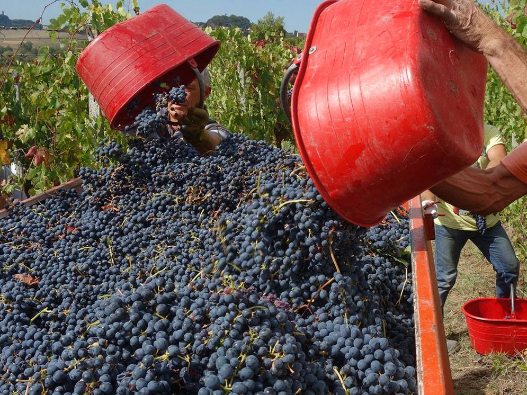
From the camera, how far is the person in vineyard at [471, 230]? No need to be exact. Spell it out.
four hundred nine centimetres

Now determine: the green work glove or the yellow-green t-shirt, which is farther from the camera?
the yellow-green t-shirt

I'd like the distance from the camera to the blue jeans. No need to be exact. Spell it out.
four hundred fourteen centimetres

